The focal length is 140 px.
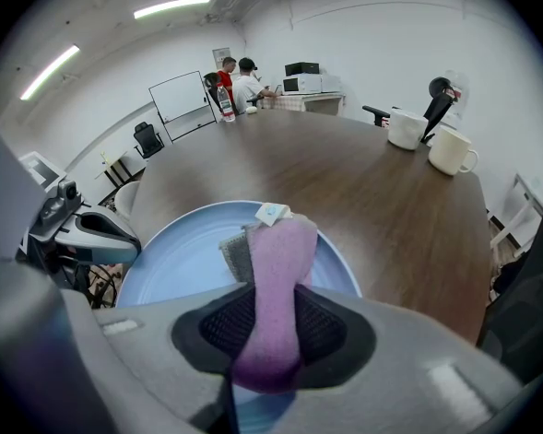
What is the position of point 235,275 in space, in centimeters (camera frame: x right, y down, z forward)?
(-3.3, 5.3, 12.0)

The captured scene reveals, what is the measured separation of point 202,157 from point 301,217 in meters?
0.419

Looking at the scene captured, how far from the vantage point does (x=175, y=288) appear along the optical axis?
13.6 cm

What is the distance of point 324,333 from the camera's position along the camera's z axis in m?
0.060

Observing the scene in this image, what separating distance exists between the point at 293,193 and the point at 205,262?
0.156m

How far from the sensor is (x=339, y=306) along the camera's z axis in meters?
0.063

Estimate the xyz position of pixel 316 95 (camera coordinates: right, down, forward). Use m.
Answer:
(0.616, -1.651, 1.487)

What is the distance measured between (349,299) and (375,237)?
11.0 cm

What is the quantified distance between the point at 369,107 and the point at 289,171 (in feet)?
4.054

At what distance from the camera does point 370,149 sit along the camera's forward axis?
274 millimetres

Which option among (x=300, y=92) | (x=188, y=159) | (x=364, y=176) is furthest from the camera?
(x=300, y=92)

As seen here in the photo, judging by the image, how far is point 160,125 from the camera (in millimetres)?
2479

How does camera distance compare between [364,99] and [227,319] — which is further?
[364,99]

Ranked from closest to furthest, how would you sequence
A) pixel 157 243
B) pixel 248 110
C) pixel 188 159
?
pixel 157 243 < pixel 188 159 < pixel 248 110

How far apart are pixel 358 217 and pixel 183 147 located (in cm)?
71.7

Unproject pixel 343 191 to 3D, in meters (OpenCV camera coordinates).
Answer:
(0.111, -0.040, 0.200)

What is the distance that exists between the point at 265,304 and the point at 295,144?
358mm

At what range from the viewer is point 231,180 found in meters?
0.269

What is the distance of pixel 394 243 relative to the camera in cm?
13.3

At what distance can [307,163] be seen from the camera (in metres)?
0.265

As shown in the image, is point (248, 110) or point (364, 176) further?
point (248, 110)

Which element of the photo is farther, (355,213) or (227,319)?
(355,213)

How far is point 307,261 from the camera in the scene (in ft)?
0.354
